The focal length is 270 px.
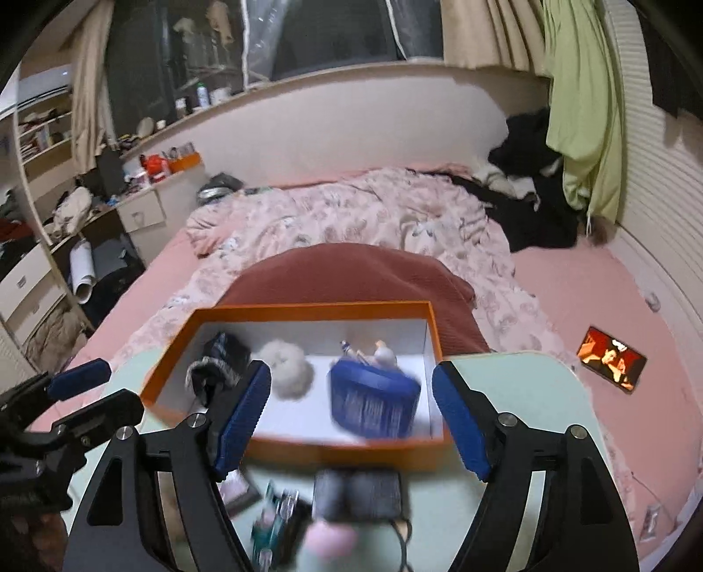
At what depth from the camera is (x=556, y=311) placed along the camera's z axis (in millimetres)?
447

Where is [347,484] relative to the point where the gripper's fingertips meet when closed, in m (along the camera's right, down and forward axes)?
(-0.003, 0.084, 0.013)

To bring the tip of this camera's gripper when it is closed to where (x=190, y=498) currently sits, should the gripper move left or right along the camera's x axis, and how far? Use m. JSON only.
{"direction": "left", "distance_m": 0.038}

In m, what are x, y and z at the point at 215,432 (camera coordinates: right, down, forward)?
(-0.040, 0.040, 0.066)

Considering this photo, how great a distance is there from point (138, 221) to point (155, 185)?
0.242 m

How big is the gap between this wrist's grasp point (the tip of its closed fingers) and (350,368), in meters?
0.051

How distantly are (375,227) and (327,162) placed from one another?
2.797 ft

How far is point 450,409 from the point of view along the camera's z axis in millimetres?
88

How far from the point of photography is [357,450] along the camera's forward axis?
131 mm

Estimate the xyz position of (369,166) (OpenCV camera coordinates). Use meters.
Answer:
(0.090, -0.603, 1.174)

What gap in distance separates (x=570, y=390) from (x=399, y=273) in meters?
0.226

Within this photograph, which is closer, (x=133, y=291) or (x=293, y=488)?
(x=293, y=488)

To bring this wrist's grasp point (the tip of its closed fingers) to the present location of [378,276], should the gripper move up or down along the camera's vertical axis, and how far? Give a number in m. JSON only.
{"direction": "up", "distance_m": 0.057}

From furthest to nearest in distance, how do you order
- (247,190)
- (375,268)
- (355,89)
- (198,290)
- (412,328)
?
(247,190)
(355,89)
(198,290)
(375,268)
(412,328)

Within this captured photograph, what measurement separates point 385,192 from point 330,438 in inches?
33.01

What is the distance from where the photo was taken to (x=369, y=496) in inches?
5.29

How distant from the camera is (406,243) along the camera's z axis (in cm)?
49.1

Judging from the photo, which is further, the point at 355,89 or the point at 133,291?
the point at 355,89

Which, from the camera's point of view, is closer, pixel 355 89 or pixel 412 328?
pixel 412 328

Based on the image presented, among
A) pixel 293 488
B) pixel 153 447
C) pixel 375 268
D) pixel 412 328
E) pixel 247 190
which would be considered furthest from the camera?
pixel 247 190

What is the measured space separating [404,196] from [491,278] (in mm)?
477

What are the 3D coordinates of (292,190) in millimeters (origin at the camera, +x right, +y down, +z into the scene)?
(-251, -459, 1107)

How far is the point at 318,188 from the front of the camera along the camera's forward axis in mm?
952

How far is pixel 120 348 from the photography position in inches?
20.63

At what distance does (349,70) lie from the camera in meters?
0.886

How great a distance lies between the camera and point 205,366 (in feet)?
0.702

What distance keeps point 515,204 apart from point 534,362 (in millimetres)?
817
